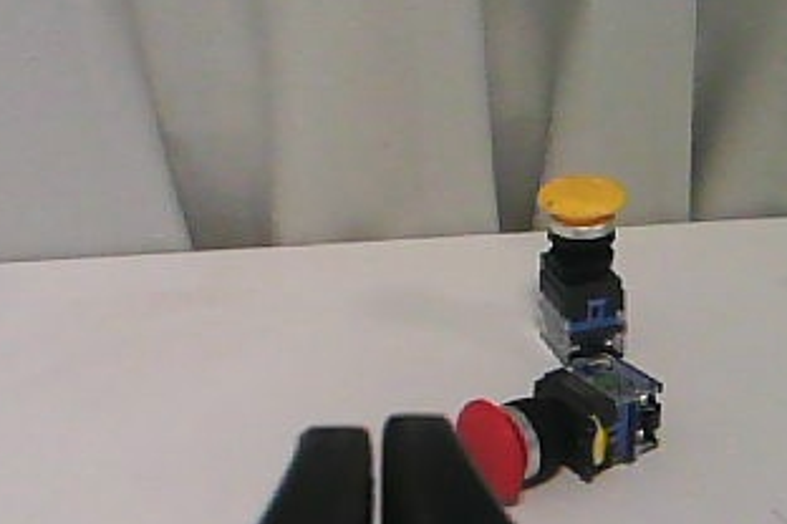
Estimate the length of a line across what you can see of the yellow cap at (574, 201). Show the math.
Actual size ~ 3.7 cm
Endpoints: (541, 201), (626, 201)
Size in pixels = 626 - 541 = 85 px
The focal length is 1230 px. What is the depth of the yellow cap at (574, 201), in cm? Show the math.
Depth = focal length * actual size / size in pixels = 1230 * 3.7 / 85 = 53.5 cm
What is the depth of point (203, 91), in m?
0.673
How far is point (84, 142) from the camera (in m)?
0.660
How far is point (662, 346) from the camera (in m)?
0.568
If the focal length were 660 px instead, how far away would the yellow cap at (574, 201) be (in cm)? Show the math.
Depth = focal length * actual size / size in pixels = 660 * 3.7 / 85 = 28.7 cm
